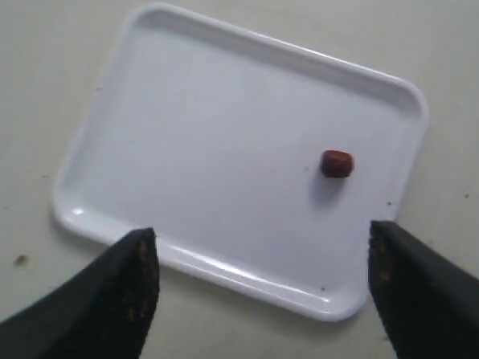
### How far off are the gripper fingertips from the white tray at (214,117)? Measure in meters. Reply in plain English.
Measured at the fingertips, my distance to the white tray at (214,117) is 0.215 meters.

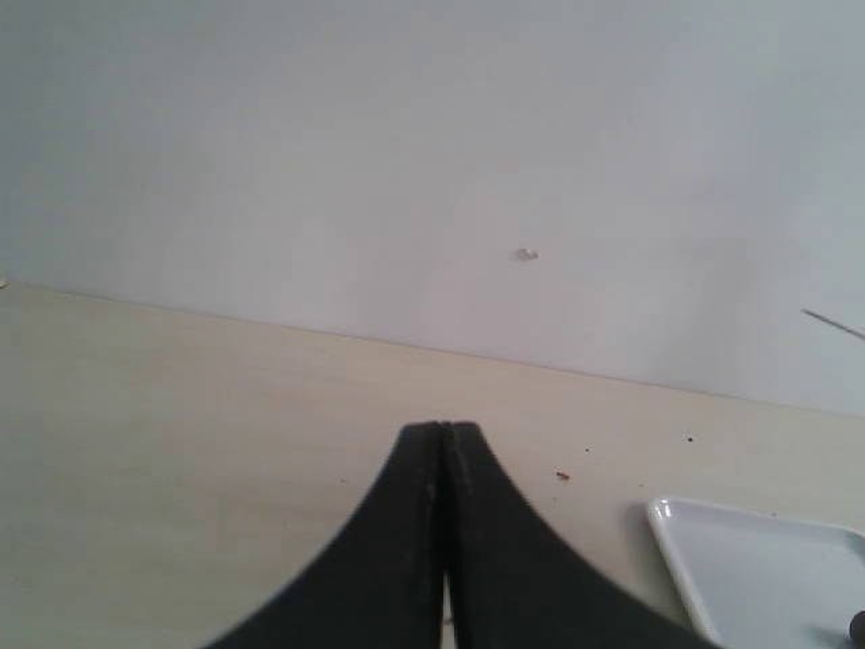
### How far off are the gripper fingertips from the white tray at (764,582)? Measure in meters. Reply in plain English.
Measured at the fingertips, my distance to the white tray at (764,582) is 0.444 meters.

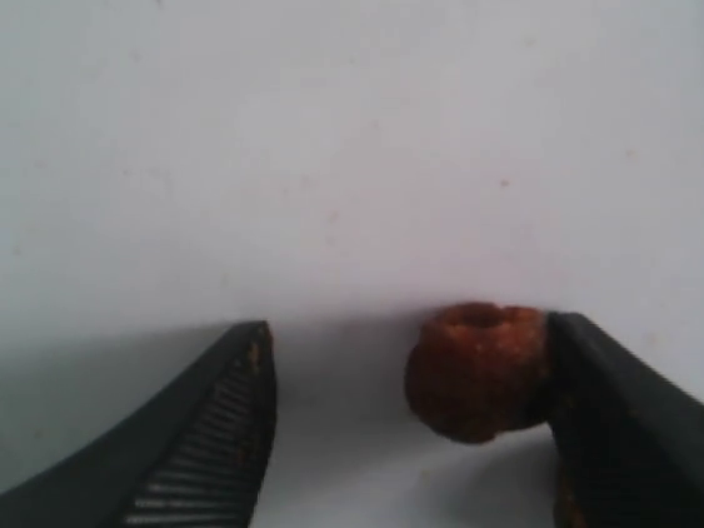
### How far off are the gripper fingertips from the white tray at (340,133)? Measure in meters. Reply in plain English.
Measured at the fingertips, my distance to the white tray at (340,133) is 0.046 meters.

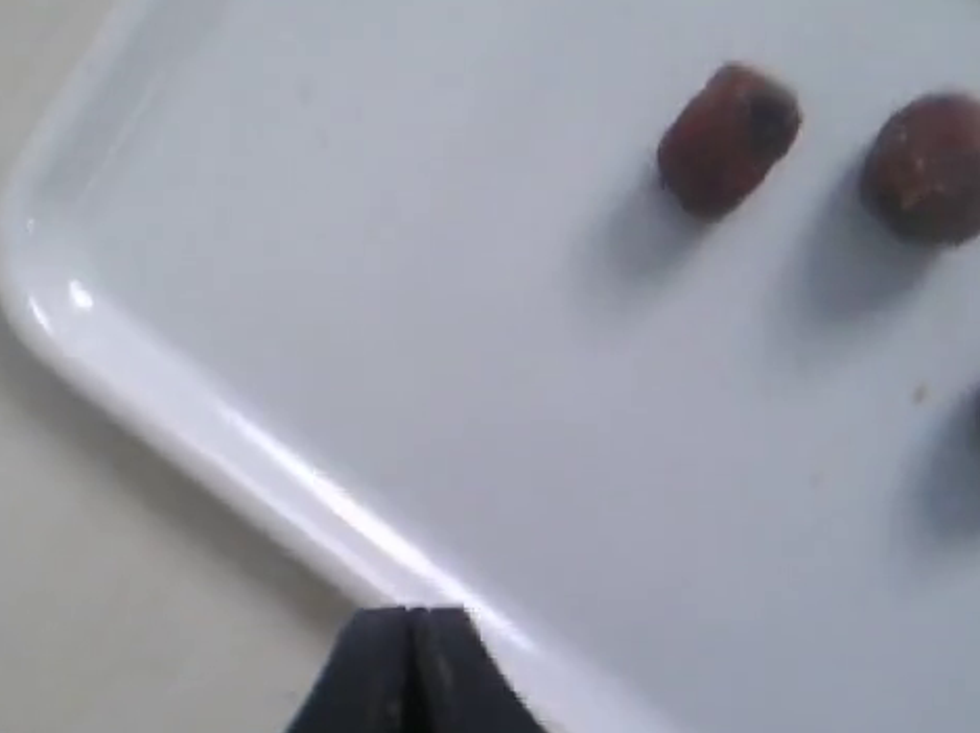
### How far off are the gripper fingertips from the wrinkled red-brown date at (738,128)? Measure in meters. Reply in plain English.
Measured at the fingertips, my distance to the wrinkled red-brown date at (738,128) is 0.133 meters.

